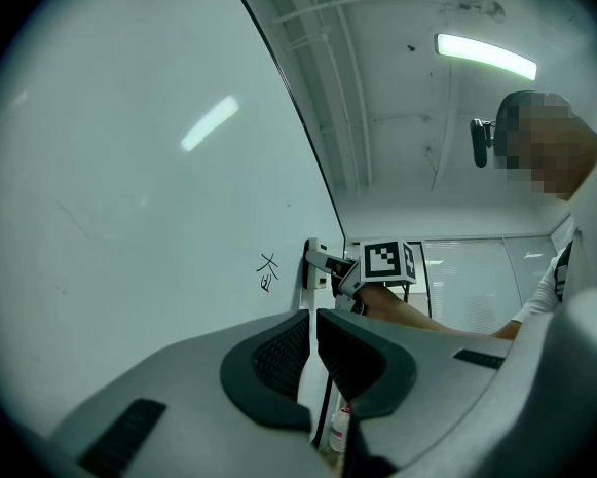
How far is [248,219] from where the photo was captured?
0.632 feet

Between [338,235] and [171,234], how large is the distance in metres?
0.595

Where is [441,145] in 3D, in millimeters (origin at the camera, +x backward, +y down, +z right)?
(-1530, -1382, 2069)

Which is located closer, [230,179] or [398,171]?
[230,179]

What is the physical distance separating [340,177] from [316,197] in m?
2.340

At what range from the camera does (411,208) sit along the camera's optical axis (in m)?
1.947

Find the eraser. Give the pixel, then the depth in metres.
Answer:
(314, 280), 0.312 metres

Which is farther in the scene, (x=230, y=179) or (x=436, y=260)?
(x=436, y=260)

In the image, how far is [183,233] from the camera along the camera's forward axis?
120 millimetres

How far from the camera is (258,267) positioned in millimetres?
207

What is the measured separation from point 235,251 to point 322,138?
2.304 m

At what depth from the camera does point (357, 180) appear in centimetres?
213.0

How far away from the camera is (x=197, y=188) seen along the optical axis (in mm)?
132

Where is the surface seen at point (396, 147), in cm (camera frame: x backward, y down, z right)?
(-182.6, -135.2, 141.5)

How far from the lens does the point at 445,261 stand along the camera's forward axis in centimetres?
142.9

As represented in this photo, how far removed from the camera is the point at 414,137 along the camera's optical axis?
5.252 feet

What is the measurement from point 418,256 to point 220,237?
2098 millimetres
